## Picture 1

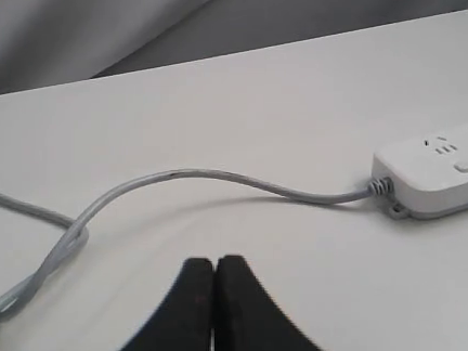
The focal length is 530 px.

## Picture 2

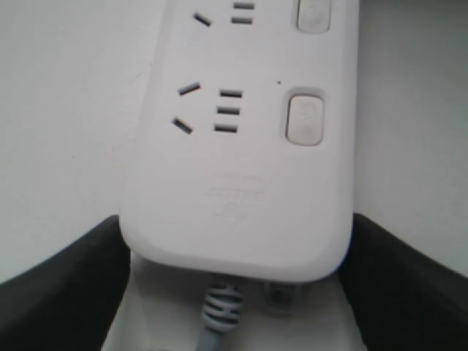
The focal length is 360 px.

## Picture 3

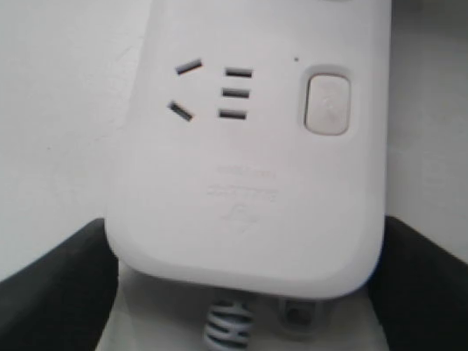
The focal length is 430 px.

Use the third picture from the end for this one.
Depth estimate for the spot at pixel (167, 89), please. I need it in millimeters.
607
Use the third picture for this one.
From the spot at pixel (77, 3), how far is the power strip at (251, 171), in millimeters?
109
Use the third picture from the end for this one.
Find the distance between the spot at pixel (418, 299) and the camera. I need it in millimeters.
329
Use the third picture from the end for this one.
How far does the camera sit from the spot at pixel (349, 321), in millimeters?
320
